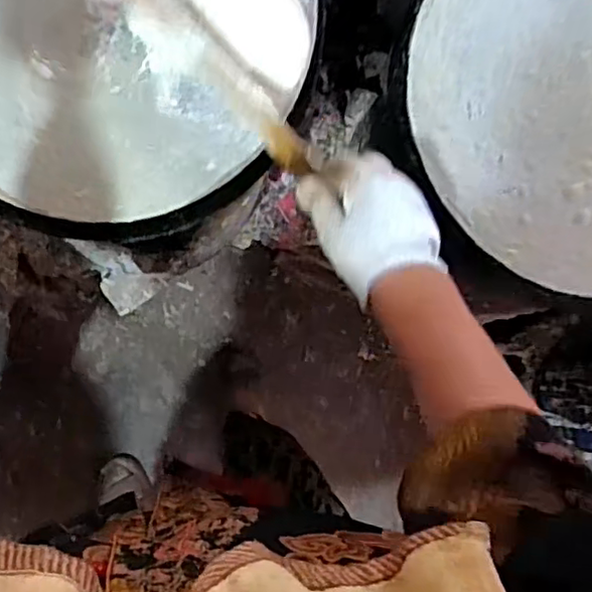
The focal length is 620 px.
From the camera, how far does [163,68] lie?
55.6cm

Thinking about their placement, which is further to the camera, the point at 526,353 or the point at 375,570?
the point at 526,353

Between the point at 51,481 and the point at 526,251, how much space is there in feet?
3.33

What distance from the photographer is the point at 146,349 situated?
49.63 inches

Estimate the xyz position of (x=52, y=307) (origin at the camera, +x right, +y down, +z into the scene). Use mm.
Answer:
(-496, 26, 1210)

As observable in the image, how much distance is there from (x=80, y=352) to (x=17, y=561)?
1.05 meters

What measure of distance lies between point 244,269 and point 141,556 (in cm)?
101.5

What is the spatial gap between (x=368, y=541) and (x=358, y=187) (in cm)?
26.6

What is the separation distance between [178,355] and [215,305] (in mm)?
131

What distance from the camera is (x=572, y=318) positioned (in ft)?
3.43

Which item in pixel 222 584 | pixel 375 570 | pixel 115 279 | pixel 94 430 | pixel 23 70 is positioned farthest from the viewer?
pixel 94 430

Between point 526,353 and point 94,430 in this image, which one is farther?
point 94,430

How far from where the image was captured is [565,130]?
24.24 inches

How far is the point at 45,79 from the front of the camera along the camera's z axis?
536 millimetres

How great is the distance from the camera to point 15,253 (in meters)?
0.86

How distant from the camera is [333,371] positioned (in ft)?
4.24

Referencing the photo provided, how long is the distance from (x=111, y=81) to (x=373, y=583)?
45.7 centimetres

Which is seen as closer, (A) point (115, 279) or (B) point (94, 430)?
(A) point (115, 279)

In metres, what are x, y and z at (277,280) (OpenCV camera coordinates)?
(-0.047, -0.025, 1.312)

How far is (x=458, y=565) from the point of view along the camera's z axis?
0.812 feet

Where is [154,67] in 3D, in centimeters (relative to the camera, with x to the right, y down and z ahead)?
(-12.6, -19.3, 55.5)

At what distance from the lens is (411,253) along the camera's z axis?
49.2cm

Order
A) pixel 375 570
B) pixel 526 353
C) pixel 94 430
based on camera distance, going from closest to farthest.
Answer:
pixel 375 570 < pixel 526 353 < pixel 94 430
